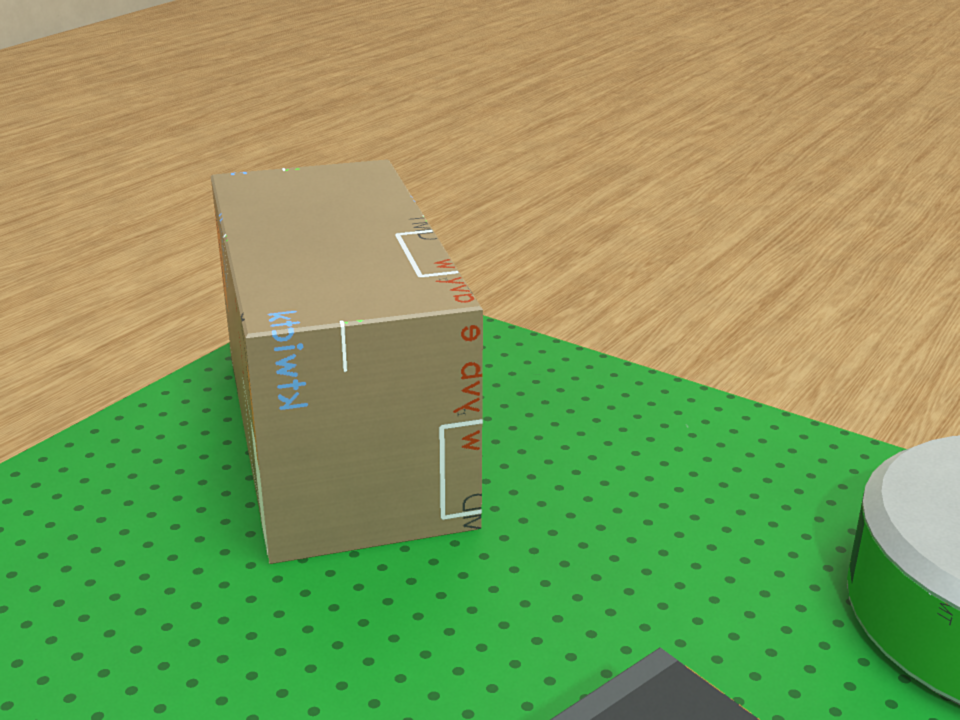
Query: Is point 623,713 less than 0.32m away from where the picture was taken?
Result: Yep.
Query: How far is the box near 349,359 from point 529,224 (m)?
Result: 1.93m.
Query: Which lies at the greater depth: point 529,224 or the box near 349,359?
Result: Point 529,224.
